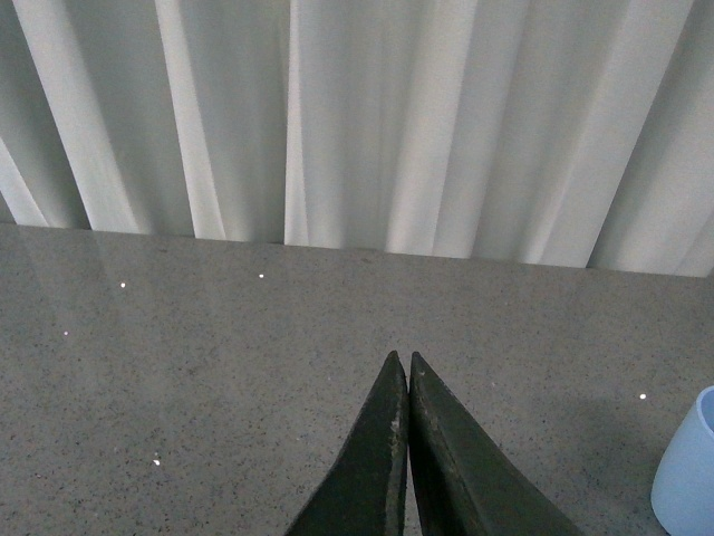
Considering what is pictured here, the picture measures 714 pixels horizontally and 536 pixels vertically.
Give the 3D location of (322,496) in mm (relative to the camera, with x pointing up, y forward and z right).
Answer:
(-30, 60, -5)

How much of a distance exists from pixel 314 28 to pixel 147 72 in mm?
224

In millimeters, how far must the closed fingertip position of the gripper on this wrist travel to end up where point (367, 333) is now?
390

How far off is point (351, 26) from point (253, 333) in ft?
1.133

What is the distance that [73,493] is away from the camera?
1.076 feet

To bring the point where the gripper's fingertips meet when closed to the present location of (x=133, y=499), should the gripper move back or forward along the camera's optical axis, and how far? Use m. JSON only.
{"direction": "forward", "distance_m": 0.223}

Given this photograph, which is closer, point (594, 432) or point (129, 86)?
point (594, 432)

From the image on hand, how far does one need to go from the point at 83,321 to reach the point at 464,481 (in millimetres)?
538

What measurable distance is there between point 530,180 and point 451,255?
0.144 m

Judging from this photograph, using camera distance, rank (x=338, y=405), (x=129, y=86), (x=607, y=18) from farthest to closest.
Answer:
(x=129, y=86) → (x=607, y=18) → (x=338, y=405)

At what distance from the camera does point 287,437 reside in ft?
1.229

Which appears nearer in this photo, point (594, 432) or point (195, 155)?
point (594, 432)

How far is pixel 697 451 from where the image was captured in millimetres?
289

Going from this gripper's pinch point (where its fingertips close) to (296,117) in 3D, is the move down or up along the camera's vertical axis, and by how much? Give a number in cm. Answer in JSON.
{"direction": "up", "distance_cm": 20.2}

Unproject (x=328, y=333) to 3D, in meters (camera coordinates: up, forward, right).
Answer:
(-0.064, 0.488, -0.030)

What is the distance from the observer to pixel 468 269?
60.7 cm

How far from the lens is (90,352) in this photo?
45.3 centimetres

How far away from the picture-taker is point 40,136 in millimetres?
593

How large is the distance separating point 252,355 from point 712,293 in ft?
1.916

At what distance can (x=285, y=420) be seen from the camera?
389mm

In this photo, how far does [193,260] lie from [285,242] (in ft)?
0.424

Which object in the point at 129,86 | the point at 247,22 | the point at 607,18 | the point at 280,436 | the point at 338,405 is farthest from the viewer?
the point at 129,86

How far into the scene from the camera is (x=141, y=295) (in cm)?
53.6

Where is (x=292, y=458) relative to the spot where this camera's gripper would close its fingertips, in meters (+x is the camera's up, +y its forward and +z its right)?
(-0.127, 0.256, -0.060)

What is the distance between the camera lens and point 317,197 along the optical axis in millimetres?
582

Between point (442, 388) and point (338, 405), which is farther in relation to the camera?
point (338, 405)

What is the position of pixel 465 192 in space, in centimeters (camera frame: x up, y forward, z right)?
(10.4, 56.8, 14.0)
